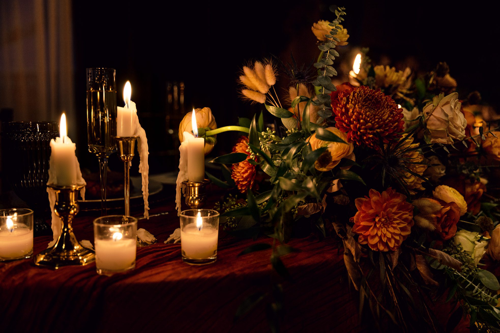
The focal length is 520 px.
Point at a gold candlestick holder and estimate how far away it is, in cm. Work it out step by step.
Location: (66, 237)
Edges: (64, 265), (67, 186)
Span in the image = √((67 - 64)² + (265 - 186)²) = 79 px
True span ≈ 9.5 cm
Distance = focal length · true span / span in the image = 520 · 9.5 / 79 = 62.5 cm
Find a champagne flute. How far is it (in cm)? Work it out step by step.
Location: (101, 121)
Edges: (101, 68), (103, 215)
Span in the image = √((103 - 101)² + (215 - 68)²) = 147 px
True span ≈ 19.9 cm
Distance = focal length · true span / span in the image = 520 · 19.9 / 147 = 70.4 cm
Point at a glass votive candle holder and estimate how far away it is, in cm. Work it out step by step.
Location: (115, 243)
Edges: (111, 274), (117, 215)
Span in the image = √((117 - 111)² + (274 - 215)²) = 59 px
True span ≈ 6.9 cm
Distance = focal length · true span / span in the image = 520 · 6.9 / 59 = 60.8 cm
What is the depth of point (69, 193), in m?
0.602
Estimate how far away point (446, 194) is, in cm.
75.8
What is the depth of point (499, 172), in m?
0.984
